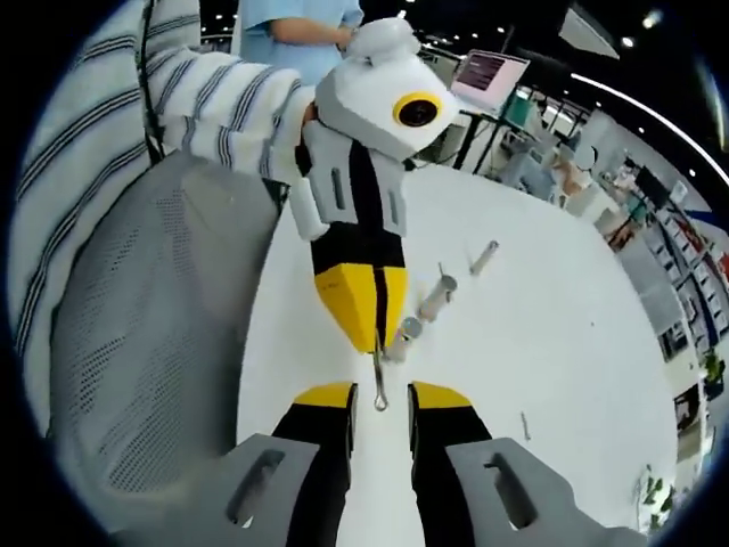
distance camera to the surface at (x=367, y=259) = 0.13 m
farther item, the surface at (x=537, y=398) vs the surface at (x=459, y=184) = The surface at (x=459, y=184)
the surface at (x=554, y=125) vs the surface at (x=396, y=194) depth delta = 3.11 m
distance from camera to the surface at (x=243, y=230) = 0.27 m
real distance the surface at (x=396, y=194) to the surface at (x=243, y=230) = 0.22 m
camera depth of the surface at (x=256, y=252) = 0.29 m
